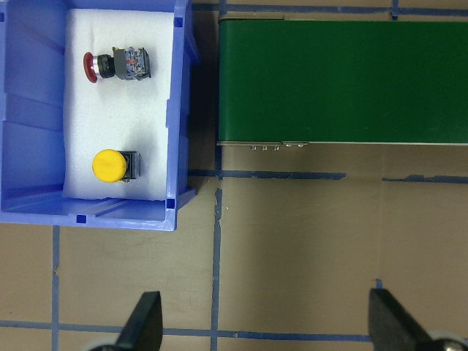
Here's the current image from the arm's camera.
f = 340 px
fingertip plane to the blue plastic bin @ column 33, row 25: 10.3 in
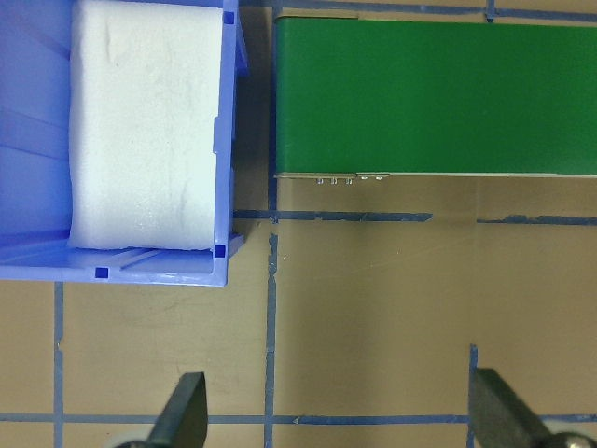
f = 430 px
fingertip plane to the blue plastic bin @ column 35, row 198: 9.7 in
